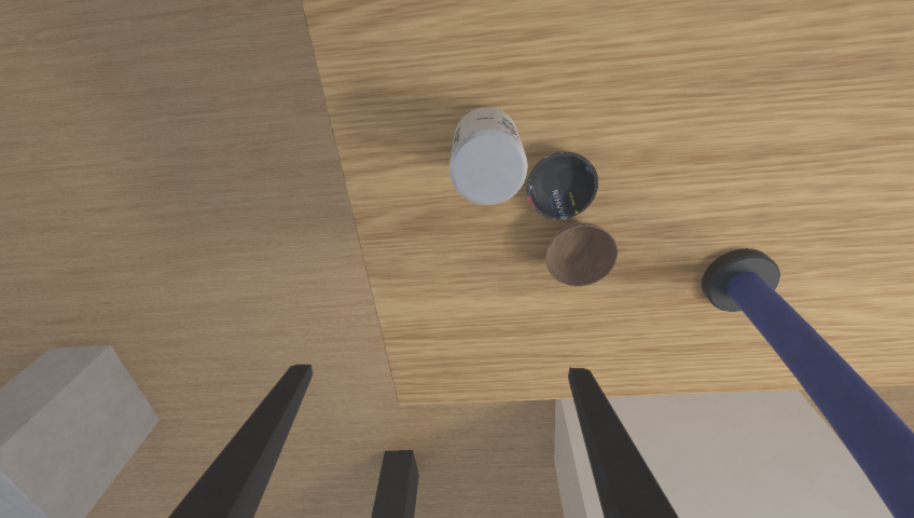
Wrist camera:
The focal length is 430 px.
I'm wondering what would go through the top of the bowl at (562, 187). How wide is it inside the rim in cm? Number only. 8
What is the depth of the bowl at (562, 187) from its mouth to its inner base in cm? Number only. 2
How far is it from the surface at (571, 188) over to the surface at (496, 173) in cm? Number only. 16
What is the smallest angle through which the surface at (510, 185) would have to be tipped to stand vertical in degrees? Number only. 88
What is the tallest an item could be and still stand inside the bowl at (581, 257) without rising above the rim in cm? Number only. 4
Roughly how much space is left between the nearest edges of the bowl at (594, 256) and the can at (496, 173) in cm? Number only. 10
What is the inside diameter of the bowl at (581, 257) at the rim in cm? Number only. 8
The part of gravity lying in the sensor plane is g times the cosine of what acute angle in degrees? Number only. 60
